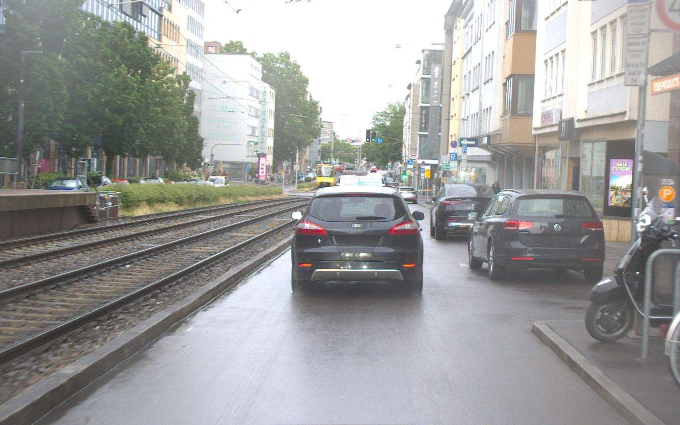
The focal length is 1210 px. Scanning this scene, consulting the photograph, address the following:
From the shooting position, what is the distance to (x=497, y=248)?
61.8 feet

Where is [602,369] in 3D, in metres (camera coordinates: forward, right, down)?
(9.73, 2.13, 1.28)

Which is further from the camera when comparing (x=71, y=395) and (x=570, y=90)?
(x=570, y=90)

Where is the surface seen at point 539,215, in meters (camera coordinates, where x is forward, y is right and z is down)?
(18.73, 3.12, 0.12)

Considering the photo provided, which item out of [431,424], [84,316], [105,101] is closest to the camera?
[431,424]

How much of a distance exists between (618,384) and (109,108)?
61.5 m

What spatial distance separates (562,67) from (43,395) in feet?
121

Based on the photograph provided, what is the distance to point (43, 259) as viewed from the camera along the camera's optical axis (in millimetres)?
21477

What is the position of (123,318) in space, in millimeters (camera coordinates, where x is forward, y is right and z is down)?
(13880, -2450, 1256)

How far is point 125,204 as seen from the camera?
41.3m

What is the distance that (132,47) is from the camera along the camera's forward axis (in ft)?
258

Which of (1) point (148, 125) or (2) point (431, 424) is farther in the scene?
(1) point (148, 125)

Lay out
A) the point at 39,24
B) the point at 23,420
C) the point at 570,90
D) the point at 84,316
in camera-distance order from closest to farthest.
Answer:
1. the point at 23,420
2. the point at 84,316
3. the point at 570,90
4. the point at 39,24

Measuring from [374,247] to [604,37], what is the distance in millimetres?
21064

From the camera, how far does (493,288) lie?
17396 mm

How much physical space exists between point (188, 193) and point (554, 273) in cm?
3790

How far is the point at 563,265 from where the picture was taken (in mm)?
18639

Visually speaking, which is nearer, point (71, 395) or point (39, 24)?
point (71, 395)

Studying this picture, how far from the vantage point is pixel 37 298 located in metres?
15.6

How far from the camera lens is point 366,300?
51.0 feet

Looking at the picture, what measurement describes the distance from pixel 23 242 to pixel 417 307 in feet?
42.6

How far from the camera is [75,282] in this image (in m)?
17.9

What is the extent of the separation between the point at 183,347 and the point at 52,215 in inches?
896
